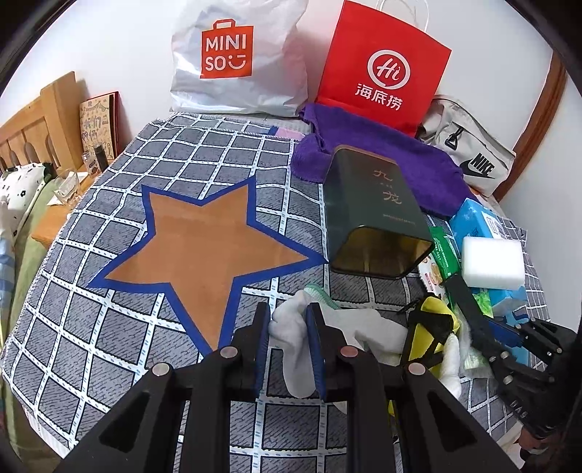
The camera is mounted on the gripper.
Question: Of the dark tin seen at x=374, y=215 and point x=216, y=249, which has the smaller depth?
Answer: the dark tin seen at x=374, y=215

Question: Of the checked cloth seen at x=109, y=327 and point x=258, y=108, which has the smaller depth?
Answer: the checked cloth seen at x=109, y=327

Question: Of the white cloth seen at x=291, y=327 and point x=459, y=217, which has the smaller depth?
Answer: the white cloth seen at x=291, y=327

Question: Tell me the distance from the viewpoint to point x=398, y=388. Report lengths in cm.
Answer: 6.1cm

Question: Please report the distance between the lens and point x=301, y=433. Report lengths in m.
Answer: 0.113m

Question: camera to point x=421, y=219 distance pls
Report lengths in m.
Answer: 0.164m

